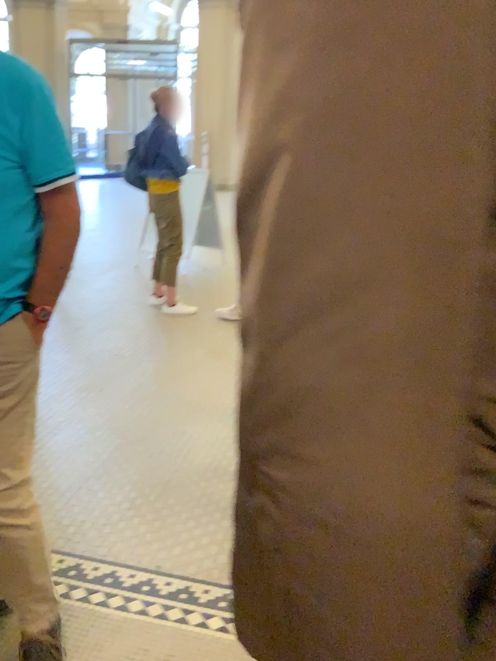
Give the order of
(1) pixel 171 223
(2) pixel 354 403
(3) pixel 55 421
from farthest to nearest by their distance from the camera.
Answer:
(1) pixel 171 223 → (3) pixel 55 421 → (2) pixel 354 403

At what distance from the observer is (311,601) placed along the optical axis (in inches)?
15.8

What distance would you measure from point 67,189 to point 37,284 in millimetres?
233

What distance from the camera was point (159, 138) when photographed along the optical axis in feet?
15.1

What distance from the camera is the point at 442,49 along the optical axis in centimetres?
32

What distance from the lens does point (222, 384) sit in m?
3.64

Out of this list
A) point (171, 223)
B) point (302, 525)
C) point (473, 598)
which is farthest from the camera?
point (171, 223)

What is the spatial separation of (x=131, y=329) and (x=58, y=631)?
9.37ft

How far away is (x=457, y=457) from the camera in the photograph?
0.36m

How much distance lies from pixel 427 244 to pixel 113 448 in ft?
8.86

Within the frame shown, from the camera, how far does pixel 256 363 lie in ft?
1.34

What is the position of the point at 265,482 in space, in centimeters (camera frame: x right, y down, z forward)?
(1, 10, 44)

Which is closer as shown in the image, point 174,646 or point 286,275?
point 286,275

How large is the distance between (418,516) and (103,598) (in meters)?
1.86

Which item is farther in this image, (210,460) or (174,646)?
(210,460)

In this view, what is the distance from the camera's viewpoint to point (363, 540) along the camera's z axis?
1.25ft

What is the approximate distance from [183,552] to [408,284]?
6.70 ft

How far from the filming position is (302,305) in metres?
0.37

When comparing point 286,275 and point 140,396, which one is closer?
point 286,275

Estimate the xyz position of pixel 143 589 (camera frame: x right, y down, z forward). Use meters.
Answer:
(-0.32, 0.80, 2.04)

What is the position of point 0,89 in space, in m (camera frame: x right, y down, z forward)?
(-0.53, -0.52, 1.38)

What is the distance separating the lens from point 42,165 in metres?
1.44

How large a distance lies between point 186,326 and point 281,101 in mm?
4295
